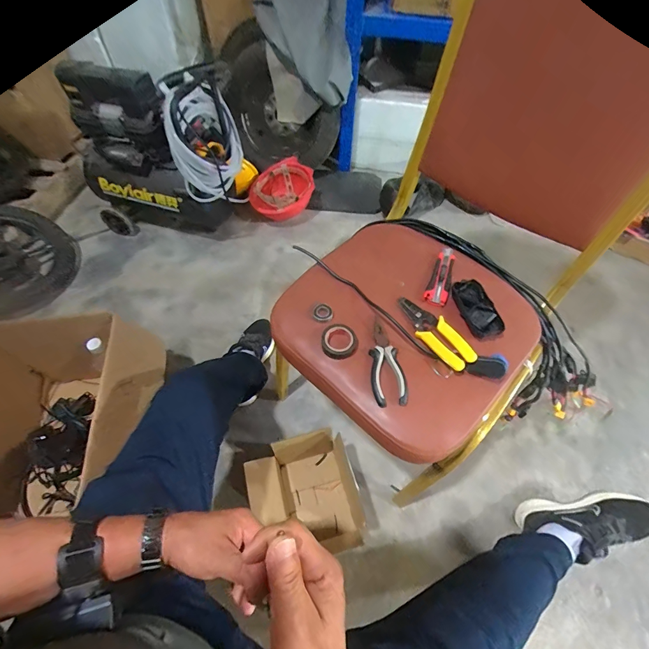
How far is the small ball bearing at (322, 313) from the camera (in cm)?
59.6
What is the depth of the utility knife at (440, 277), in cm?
64.9
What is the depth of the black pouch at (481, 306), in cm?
60.5
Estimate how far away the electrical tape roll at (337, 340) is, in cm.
56.4
